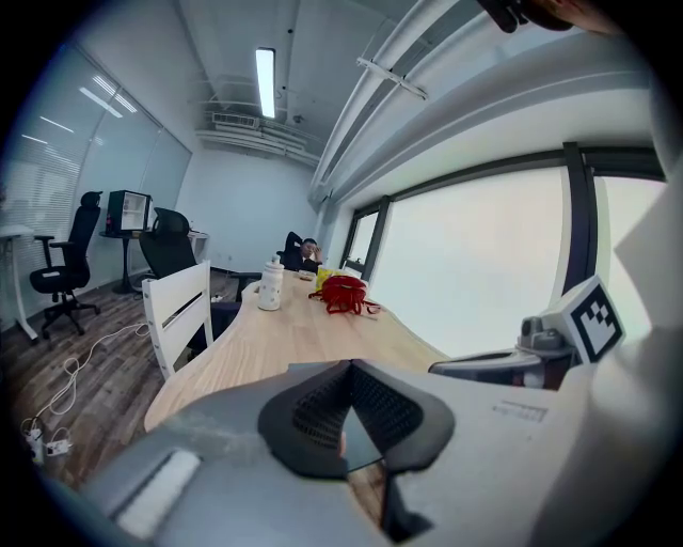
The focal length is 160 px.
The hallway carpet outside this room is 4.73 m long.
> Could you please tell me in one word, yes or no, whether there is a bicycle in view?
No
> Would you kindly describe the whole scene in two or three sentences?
A gripper is held over a light wooden table in an office-like room, with a white bottle and a bright red item on the tabletop. A person in dark clothing sits at the far end with a raised arm, and there are black office chairs and a white chair on the left. Large bright windows line the right side, and pipes run along the ceiling.
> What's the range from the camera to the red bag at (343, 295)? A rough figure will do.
around 68 cm
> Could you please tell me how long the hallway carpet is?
The hallway carpet is 4.73 m long.
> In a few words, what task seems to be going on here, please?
Possibly handling items on a table
